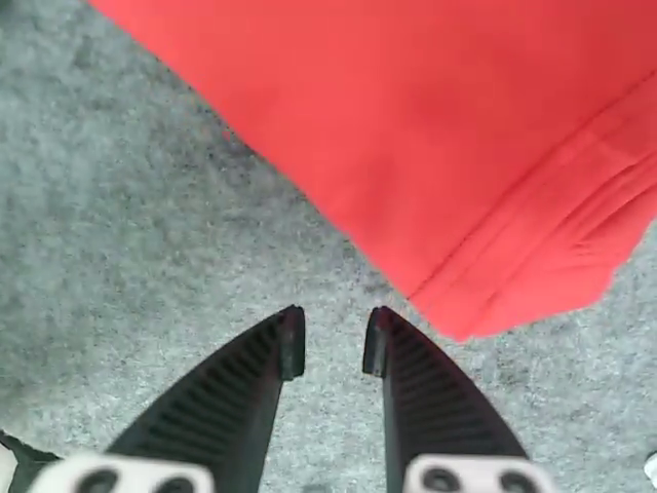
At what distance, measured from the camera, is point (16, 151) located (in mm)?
163

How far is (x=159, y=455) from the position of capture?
0.261 feet

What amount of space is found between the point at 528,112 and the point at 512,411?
13.7 centimetres

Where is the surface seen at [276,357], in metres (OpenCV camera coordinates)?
(-0.011, 0.028, 0.114)

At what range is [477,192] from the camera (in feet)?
0.473

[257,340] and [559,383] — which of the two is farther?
[559,383]

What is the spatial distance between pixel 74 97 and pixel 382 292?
0.429 feet

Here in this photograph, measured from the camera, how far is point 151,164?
16.4cm

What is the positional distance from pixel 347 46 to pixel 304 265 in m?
0.081

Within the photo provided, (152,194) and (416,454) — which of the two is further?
(152,194)

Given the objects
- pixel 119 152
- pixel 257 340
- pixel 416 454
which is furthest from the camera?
pixel 119 152

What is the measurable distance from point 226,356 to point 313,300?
0.273 ft

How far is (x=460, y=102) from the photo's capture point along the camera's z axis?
0.144 m

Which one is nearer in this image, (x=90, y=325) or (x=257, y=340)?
(x=257, y=340)

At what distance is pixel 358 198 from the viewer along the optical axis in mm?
156

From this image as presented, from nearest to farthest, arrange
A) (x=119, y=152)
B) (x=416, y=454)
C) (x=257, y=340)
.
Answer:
1. (x=416, y=454)
2. (x=257, y=340)
3. (x=119, y=152)

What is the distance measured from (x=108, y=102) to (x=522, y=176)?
0.441 ft

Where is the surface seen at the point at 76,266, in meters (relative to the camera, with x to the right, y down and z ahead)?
(-0.096, 0.010, 0.183)

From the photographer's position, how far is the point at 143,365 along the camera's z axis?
205 millimetres

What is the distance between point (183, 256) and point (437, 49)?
0.116 m

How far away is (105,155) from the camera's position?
0.535 ft

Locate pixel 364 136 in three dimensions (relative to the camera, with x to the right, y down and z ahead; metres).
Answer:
(0.013, -0.034, 0.150)

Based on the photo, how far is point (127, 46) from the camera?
0.486 feet
